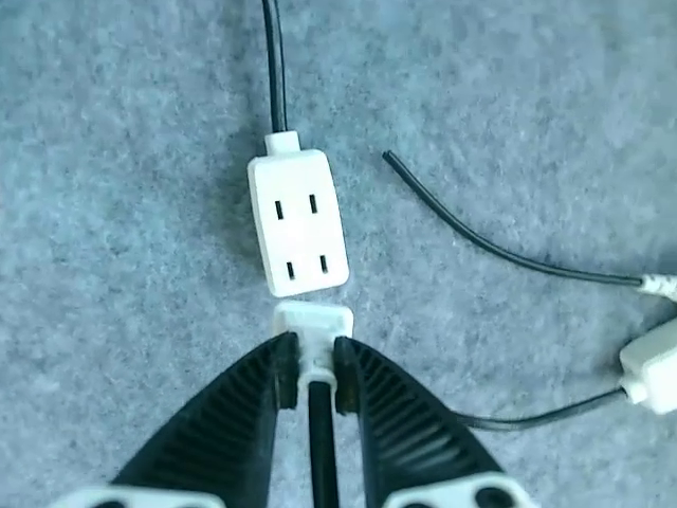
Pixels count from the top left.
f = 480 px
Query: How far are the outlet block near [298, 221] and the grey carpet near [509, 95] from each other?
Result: That's roughly 9.8cm.
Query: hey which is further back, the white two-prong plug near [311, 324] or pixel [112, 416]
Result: My answer is pixel [112, 416].
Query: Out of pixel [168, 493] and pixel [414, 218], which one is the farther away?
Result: I think pixel [414, 218].
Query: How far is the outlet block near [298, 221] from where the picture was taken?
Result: Roughly 16.4cm.
